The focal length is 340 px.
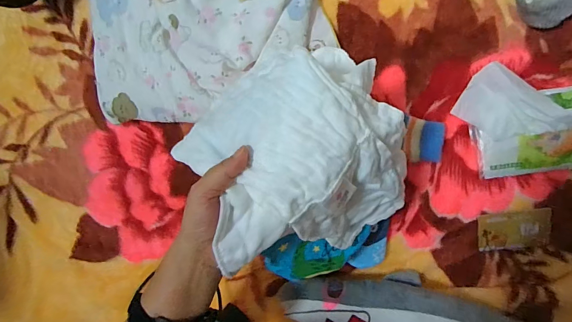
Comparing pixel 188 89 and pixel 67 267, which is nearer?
pixel 188 89

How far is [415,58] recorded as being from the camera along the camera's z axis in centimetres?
44.7

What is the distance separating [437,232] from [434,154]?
10.7 cm

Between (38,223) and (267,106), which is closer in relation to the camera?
(267,106)

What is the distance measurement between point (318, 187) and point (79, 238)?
18.10 inches

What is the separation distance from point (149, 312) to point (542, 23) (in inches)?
20.86

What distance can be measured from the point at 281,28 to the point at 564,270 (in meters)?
0.481

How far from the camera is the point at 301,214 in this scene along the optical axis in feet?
0.953

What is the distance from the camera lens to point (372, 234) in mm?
457

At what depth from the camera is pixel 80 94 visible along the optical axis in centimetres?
51.5

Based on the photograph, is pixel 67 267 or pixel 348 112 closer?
pixel 348 112

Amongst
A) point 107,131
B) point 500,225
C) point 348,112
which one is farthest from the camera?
point 107,131

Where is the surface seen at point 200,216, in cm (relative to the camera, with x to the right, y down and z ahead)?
(-7.3, 4.7, 29.2)

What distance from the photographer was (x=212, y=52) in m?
0.436

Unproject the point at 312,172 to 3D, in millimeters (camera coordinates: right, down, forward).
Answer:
(22, 10, 286)

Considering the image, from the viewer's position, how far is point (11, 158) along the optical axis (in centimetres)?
54.2

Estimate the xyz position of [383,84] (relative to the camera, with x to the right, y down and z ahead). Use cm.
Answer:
(13.2, -10.3, 46.1)

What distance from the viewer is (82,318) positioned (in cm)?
53.7

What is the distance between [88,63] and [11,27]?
124mm

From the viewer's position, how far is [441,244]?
0.478 m

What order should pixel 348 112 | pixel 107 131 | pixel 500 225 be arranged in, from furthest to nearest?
pixel 107 131 → pixel 500 225 → pixel 348 112

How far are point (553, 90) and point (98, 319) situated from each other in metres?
0.717

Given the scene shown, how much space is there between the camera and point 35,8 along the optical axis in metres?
0.518
